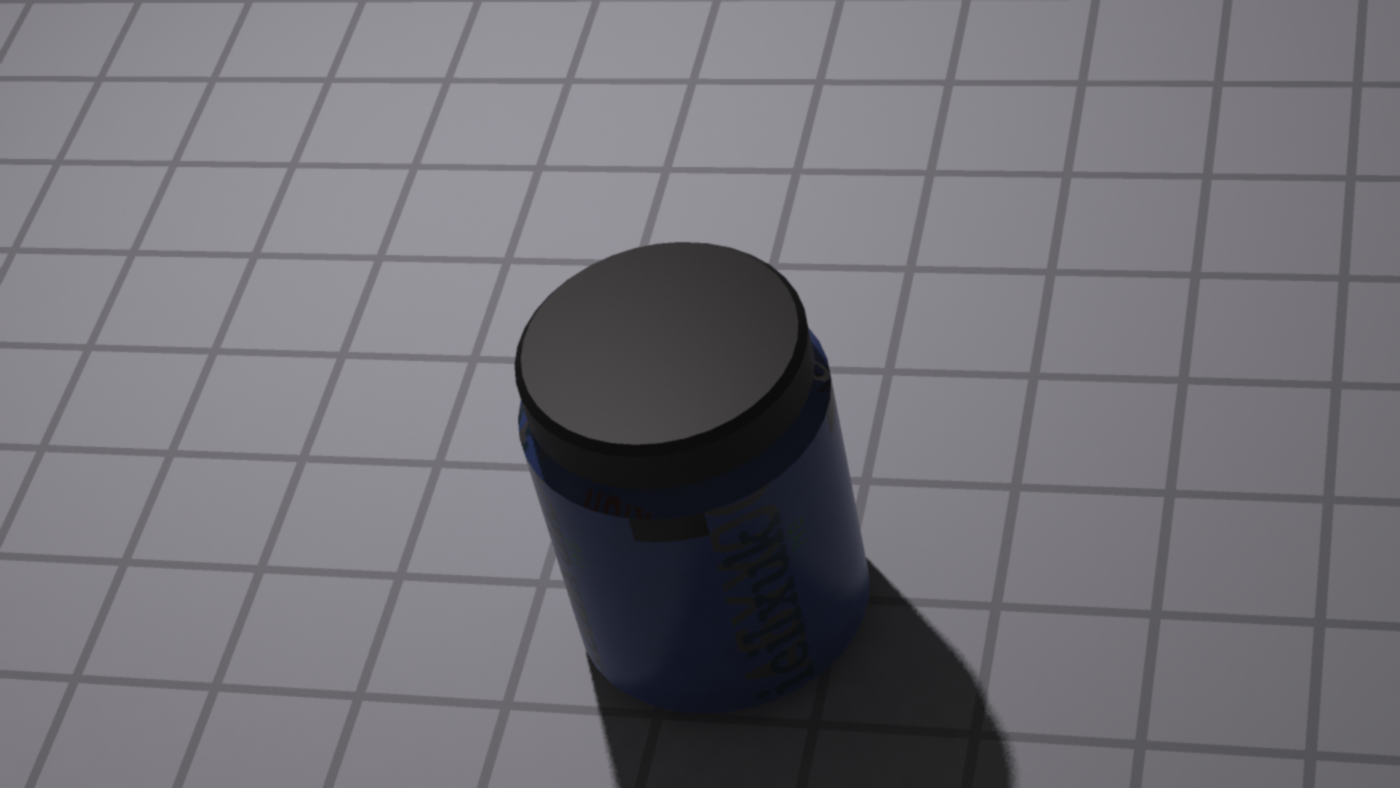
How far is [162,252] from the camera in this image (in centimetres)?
87.0

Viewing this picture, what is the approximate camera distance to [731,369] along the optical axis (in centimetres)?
65.6

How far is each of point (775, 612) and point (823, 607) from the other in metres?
0.02

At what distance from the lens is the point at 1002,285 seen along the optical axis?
2.627 ft

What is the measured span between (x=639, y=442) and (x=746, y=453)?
0.03 m

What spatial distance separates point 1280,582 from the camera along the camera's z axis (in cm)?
71.3

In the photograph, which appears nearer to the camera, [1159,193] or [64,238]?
[1159,193]

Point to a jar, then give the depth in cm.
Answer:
(693, 476), 65.0 cm

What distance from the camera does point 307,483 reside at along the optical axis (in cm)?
79.3

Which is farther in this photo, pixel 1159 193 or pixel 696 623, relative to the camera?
pixel 1159 193

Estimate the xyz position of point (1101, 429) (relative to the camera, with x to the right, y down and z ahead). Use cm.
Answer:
(10.6, 0.9, 75.8)

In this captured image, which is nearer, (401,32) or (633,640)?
(633,640)

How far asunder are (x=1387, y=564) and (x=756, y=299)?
0.17 meters

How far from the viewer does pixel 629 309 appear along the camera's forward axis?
67.5cm

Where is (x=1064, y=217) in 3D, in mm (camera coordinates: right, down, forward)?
(103, -50, 815)

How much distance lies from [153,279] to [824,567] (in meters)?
0.27

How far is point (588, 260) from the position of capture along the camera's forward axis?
0.84m

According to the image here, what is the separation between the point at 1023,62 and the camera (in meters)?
0.86
